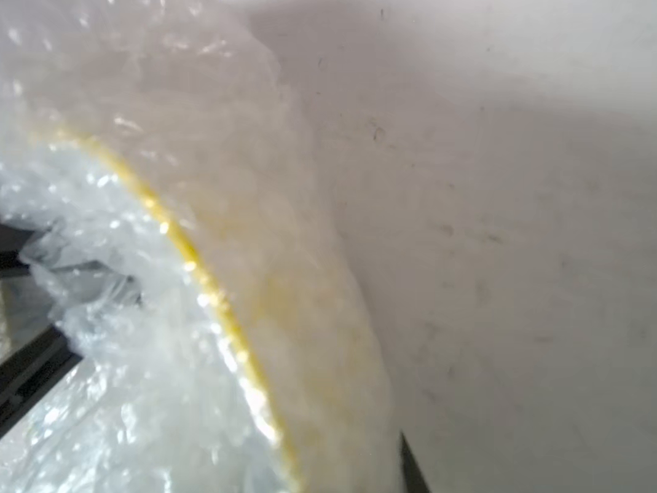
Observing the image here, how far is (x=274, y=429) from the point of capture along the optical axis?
0.066 metres

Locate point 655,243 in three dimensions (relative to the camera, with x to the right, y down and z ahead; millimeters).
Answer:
(67, -1, 84)

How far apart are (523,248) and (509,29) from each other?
0.049 meters

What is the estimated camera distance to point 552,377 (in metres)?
0.097

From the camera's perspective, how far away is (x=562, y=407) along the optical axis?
0.097m

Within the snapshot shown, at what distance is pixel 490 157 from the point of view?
0.100 m

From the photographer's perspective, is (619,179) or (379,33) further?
(379,33)

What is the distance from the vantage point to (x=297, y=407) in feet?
0.214

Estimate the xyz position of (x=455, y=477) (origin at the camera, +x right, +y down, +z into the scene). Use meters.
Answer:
(0.033, 0.055, 0.112)

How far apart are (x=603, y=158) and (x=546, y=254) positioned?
0.023 m

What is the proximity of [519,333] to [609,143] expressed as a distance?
0.044 meters

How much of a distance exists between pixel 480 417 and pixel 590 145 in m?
0.066

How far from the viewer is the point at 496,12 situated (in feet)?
0.317

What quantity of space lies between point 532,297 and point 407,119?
0.052 m

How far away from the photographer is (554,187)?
9.3cm

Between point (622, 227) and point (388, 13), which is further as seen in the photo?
point (388, 13)

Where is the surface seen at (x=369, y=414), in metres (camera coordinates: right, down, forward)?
(0.007, 0.027, 0.075)

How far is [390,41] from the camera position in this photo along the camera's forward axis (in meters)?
0.113

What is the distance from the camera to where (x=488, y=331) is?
0.104 m

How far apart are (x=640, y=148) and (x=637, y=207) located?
1.1cm
